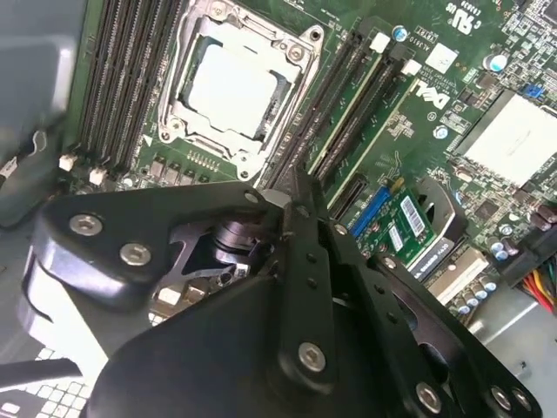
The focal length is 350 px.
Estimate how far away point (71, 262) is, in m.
0.068
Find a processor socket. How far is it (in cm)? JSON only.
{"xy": [242, 73], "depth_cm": 19.2}
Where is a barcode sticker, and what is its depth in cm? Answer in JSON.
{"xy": [411, 212], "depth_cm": 18.5}
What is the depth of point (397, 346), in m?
0.077
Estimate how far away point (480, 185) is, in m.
0.221
